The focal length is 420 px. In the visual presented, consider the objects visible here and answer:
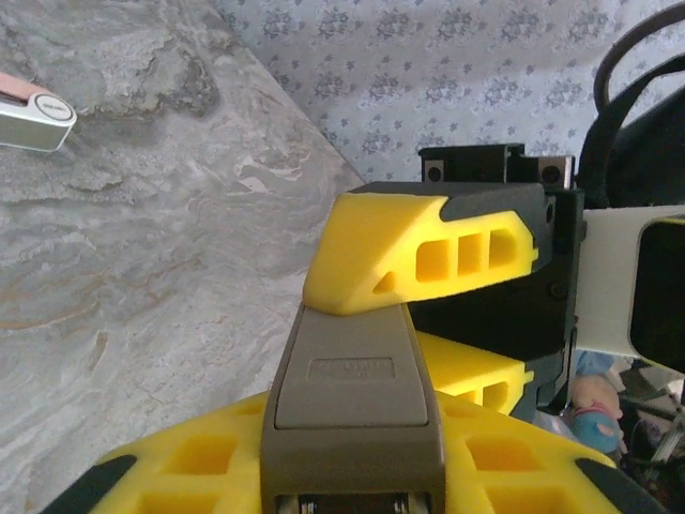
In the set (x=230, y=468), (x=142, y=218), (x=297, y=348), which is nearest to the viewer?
(x=230, y=468)

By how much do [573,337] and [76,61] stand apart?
15.53 inches

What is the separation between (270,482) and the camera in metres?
0.06

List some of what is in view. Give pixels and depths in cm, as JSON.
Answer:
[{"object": "small white tag", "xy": [34, 120], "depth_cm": 24.8}]

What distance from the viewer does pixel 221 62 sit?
50.5 centimetres

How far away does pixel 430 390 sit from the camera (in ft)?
0.23

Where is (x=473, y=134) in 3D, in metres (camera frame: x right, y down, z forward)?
(0.190, -0.186, 0.631)

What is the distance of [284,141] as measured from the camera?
1.723 feet

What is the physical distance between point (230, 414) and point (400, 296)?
0.154ft

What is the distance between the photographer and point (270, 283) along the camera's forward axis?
0.37 meters

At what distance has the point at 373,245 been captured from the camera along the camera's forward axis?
10.1 centimetres

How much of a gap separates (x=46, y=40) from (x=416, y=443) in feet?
1.33

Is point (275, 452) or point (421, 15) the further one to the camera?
point (421, 15)

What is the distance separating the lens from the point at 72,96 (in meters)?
0.31

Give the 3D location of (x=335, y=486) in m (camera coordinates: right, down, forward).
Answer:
(-0.002, 0.034, 0.061)

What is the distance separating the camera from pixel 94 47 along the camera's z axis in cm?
35.5

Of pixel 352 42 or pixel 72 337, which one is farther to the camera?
pixel 352 42

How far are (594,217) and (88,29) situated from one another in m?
0.42
